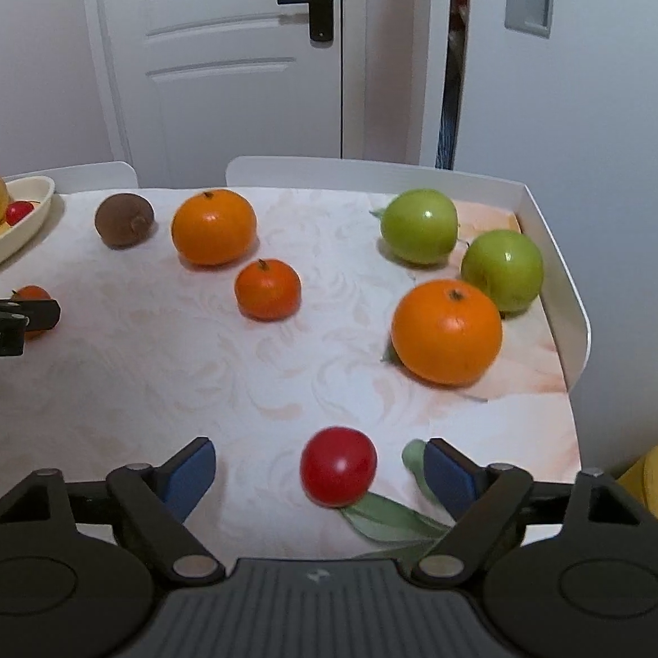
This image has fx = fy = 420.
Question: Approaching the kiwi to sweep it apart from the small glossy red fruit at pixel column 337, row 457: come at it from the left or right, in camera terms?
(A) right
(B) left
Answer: (A) right

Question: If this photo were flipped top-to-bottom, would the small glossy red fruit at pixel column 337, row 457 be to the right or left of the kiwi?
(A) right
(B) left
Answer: (A) right

